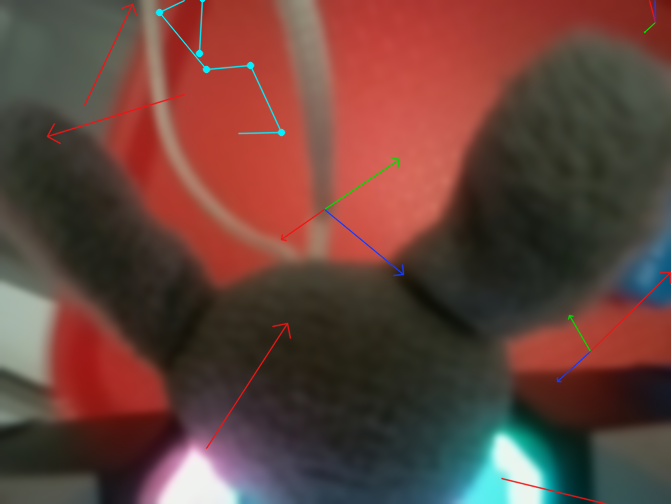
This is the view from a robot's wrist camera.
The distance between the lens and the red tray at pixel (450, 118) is 193 millimeters.
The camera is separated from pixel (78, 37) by 204 millimeters.
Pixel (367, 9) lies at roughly 191 millimeters from the camera.
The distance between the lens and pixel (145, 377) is 211 millimeters.
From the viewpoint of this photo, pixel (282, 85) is 196 millimeters away.
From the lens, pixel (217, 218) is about 202 millimeters away.
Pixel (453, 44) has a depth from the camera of 191 millimeters.
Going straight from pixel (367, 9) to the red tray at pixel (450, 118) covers 56 millimeters.
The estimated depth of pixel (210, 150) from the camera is 200 millimeters.
